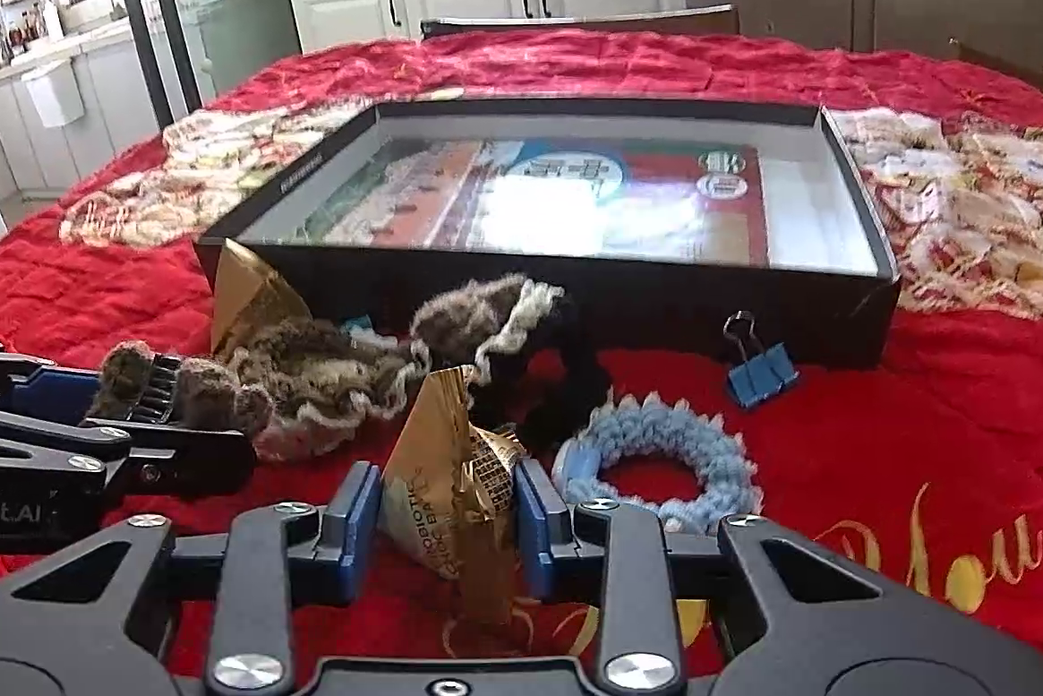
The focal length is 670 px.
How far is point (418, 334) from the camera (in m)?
0.227
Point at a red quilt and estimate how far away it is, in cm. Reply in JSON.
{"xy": [995, 468], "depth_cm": 17.2}
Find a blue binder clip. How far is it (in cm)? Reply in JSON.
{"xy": [766, 371], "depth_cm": 23.0}
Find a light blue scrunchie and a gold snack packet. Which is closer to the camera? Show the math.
Light blue scrunchie: pixel (628, 428), depth ~ 21.0 cm
Gold snack packet: pixel (448, 496), depth ~ 13.3 cm
Comparison: 13.3 < 21.0
Closer to the camera: gold snack packet
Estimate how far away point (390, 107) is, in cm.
48.2
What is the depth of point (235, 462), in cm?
17.1
